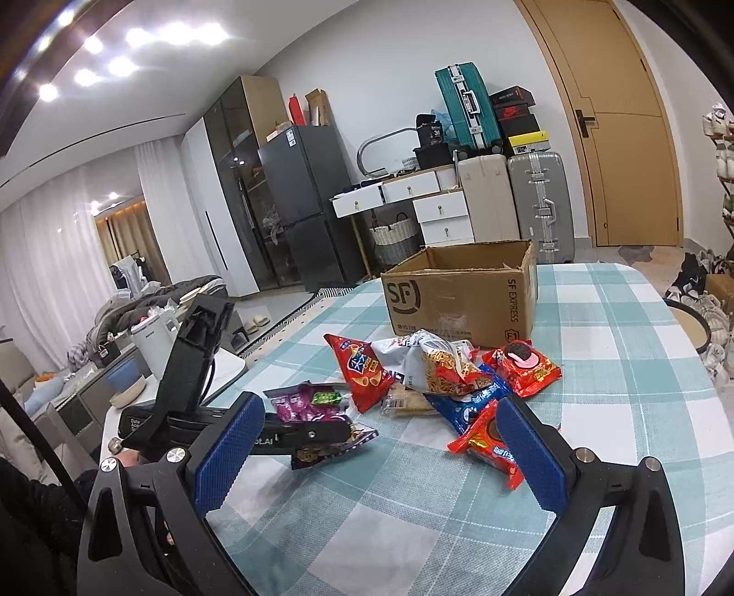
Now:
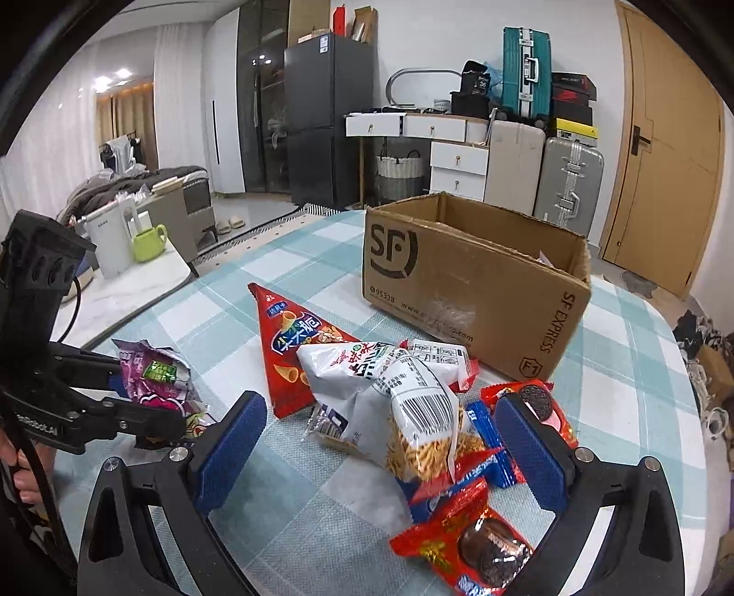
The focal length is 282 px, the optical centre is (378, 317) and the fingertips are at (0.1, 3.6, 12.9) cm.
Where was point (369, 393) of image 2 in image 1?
[411, 351]
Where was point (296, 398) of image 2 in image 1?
[370, 395]
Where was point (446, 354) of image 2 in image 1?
[455, 344]
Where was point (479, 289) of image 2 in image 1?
[462, 300]
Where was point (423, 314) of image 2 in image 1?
[436, 330]
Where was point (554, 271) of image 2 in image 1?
[499, 270]
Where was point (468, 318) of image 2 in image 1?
[462, 321]
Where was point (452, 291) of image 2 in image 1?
[447, 308]
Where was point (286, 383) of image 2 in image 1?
[362, 387]
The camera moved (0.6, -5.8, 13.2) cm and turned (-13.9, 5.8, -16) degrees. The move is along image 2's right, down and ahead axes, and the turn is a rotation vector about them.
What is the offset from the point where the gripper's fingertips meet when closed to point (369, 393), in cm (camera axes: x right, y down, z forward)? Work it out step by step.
Same point in image 1: (411, 351)
Lens distortion: small
With the camera's turn undone = (411, 351) rotated by (13.9, -5.8, 16) degrees = (381, 287)
Disparity in y = 287 − 393 = -106 px
Pixels from centre = 287 − 317 = -30 px
Depth = (focal length × move down − pixels from centre × move ahead) / disparity = (282 × (-5.8) − (-30) × 13.2) / (-106) = (-1635.6 − (-396)) / (-106) = -1239.6 / (-106) = 11.7 cm
Right of the camera = (x − centre x) × depth / focal length = (369 − 378) × 11.7 / 282 = -0.4 cm
Down from the camera = (y − centre y) × depth / focal length = (393 − 317) × 11.7 / 282 = 3.2 cm
Offset = (right, down, depth) − fingertips = (-0.4, 3.2, 11.7) − (0.1, 3.6, 12.9) = (-0.5, -0.4, -1.2) cm
Between the fingers? yes
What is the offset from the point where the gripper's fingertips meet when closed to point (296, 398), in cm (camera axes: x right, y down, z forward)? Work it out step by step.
Same point in image 1: (370, 395)
Lens distortion: small
With the camera's turn undone = (370, 395) rotated by (13.9, -5.8, 16) degrees = (331, 317)
Disparity in y = 317 − 398 = -81 px
Pixels from centre = 317 − 317 = 0 px
Depth = (focal length × move down − pixels from centre × move ahead) / disparity = (282 × (-5.8) − 0 × 13.2) / (-81) = (-1635.6 − 0) / (-81) = -1635.6 / (-81) = 20.2 cm
Right of the camera ≈ -6.3 cm
Down from the camera ≈ 6.2 cm
Offset = (right, down, depth) − fingertips = (-6.3, 6.2, 20.2) − (0.1, 3.6, 12.9) = (-6.4, 2.6, 7.3) cm
Between the fingers? no
